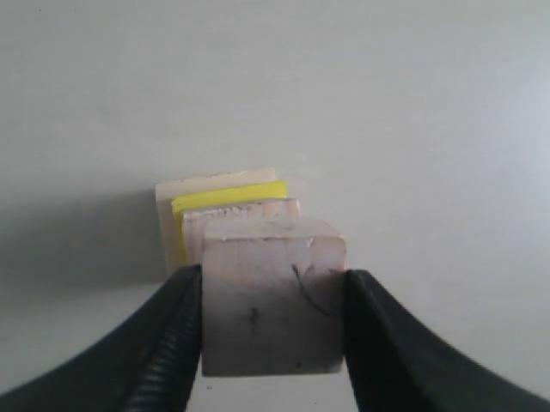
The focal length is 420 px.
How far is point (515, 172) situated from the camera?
409mm

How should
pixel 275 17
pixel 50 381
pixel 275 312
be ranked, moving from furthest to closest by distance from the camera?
pixel 275 17, pixel 275 312, pixel 50 381

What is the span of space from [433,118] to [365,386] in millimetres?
369

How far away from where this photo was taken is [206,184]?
0.276 m

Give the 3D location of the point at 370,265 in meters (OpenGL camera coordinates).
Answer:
(0.088, -0.071, -0.380)

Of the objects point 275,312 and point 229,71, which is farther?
point 229,71

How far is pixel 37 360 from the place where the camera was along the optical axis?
1.079ft

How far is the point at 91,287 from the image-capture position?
33.8 centimetres

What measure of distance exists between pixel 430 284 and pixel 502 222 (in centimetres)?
9.3

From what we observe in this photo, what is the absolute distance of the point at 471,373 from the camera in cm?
6.9

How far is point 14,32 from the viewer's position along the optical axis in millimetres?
334

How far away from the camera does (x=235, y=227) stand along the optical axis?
12.6 centimetres

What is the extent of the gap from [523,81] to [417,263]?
206 millimetres

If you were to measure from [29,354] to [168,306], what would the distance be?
1.005 feet

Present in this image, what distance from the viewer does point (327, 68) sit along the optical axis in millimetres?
379

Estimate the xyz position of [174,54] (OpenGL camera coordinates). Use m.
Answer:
(-0.083, 0.111, -0.355)

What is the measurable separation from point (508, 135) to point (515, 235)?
9.6 centimetres

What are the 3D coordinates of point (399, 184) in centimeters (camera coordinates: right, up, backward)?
(11.5, 0.3, -38.7)

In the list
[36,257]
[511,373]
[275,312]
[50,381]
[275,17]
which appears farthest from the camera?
[511,373]

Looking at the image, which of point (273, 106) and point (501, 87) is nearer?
point (273, 106)

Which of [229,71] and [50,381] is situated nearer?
[50,381]

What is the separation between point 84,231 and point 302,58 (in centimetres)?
23.3

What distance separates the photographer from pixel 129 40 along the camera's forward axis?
0.349 m
